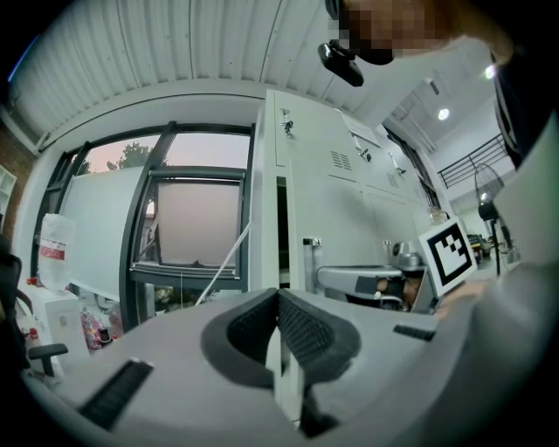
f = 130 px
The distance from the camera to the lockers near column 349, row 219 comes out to 29.4 cm.
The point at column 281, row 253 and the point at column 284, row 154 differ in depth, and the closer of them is the point at column 281, row 253.
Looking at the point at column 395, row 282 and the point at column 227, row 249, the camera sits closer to the point at column 395, row 282.
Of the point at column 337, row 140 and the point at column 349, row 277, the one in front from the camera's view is the point at column 349, row 277.
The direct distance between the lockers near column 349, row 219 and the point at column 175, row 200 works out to 124.0 cm.
